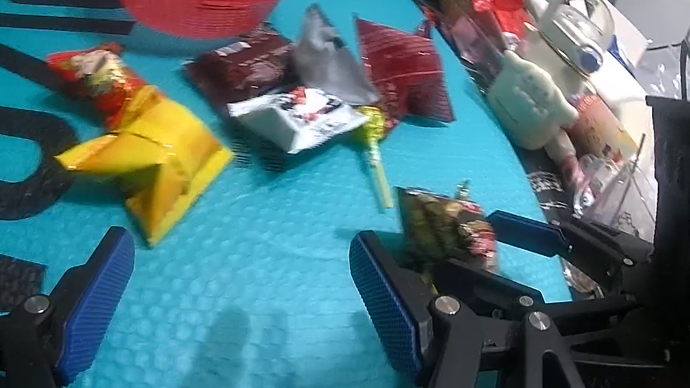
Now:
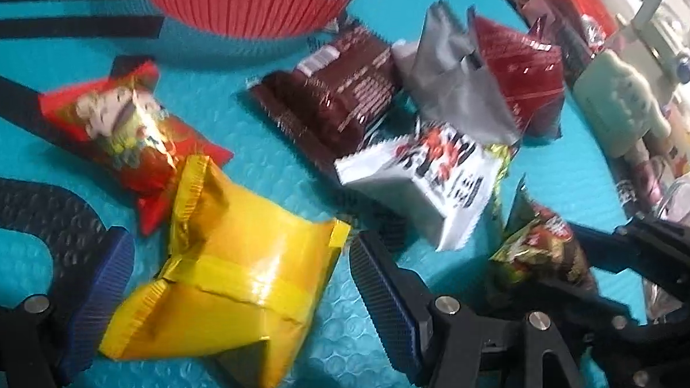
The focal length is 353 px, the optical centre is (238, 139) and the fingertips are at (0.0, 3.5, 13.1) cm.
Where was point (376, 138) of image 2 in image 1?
[264, 94]
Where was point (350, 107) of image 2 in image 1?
[246, 74]
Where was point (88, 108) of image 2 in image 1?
[80, 58]
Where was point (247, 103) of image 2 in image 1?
[183, 76]
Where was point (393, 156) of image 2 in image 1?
[268, 100]
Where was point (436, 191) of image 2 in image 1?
[296, 121]
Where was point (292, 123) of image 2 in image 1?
[209, 87]
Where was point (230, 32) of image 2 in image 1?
[179, 32]
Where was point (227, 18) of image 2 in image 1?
[177, 22]
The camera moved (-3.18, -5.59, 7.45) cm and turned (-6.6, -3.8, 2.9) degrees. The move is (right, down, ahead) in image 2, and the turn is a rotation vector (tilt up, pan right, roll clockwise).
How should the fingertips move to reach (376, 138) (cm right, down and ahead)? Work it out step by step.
Match in image 1: (264, 94)
Lens distortion: too large to triangulate
Depth by eye ~ 15.9 cm
Right of the camera ~ 6.6 cm
Down from the camera ~ -0.1 cm
From the fingertips = (right, down, depth) - fingertips = (6.6, -0.1, 15.9) - (0.0, 3.5, 13.1) = (6.6, -3.6, 2.8) cm
Would closing now pinch that exact spot? no
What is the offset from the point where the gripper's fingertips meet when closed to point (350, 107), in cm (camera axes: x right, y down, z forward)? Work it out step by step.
Match in image 1: (246, 74)
Lens distortion: small
Corrected for the turn = (246, 74) rotated by (6.6, 3.8, -2.9) degrees = (266, 30)
Parallax in x = 266 - 350 = -84 px
Pixels from centre = 266 - 238 = 28 px
Depth = (focal length * move right - pixels from centre * move ahead) / parallax = (353 * (-3.18) - 28 * 7.45) / (-84) = (-1122.54 - 208.6) / (-84) = -1331.14 / (-84) = 15.8 cm
Right of the camera ~ 5.2 cm
Down from the camera ~ -1.5 cm
From the fingertips = (right, down, depth) - fingertips = (5.2, -1.5, 15.8) - (0.0, 3.5, 13.1) = (5.2, -5.0, 2.7) cm
Would closing now pinch that exact spot? no
